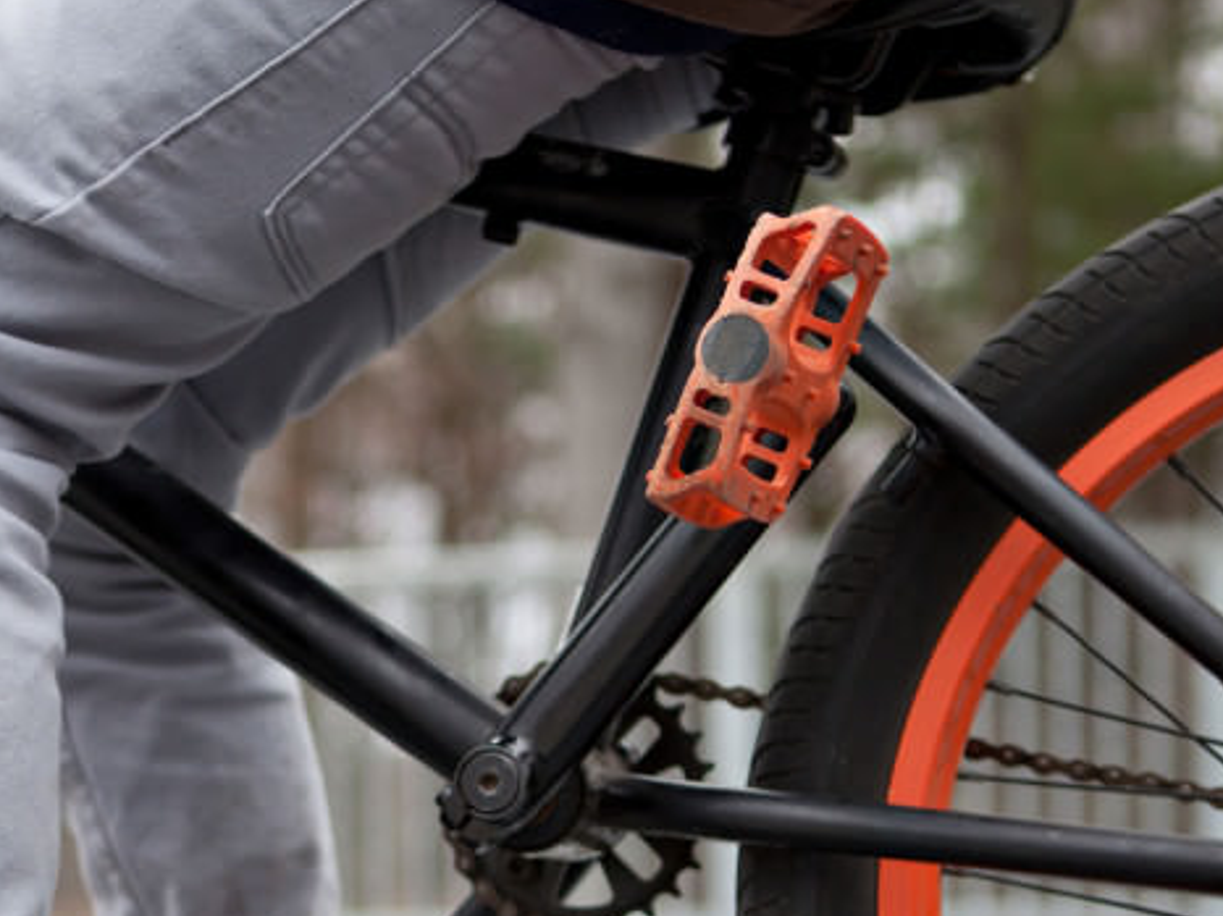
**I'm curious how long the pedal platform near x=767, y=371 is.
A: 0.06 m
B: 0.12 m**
B

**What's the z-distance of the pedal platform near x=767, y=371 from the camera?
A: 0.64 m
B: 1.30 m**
B

